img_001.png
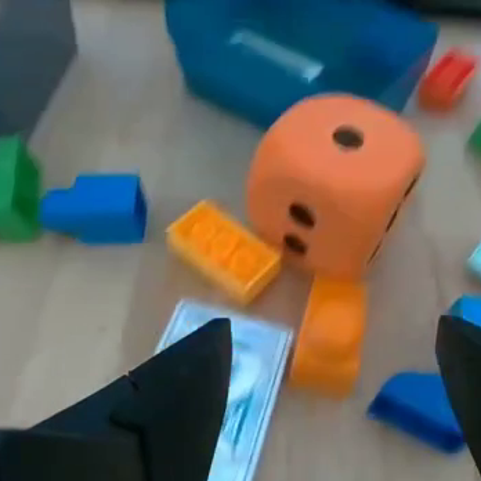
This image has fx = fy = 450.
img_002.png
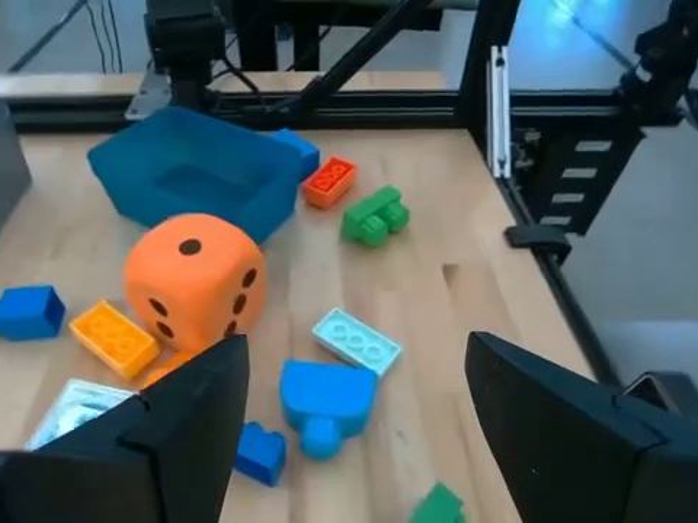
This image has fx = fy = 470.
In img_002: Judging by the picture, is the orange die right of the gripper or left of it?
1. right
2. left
2. left
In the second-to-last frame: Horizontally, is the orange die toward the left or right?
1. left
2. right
2. right
